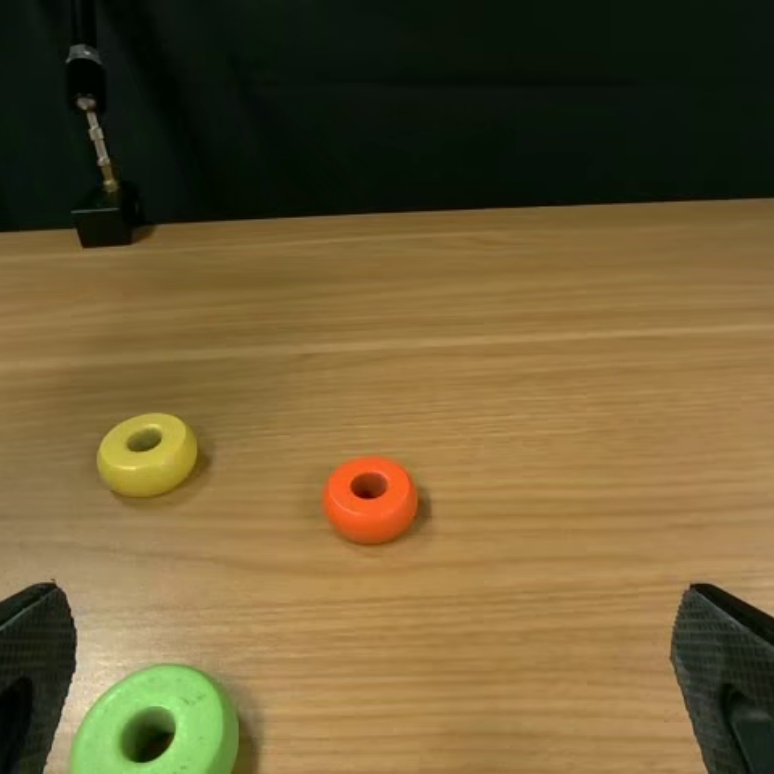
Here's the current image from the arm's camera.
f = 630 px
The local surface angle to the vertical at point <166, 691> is 88°.
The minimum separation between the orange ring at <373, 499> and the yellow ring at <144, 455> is 7.5 centimetres.
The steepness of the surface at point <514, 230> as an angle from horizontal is 0°.
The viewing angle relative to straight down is 53°.
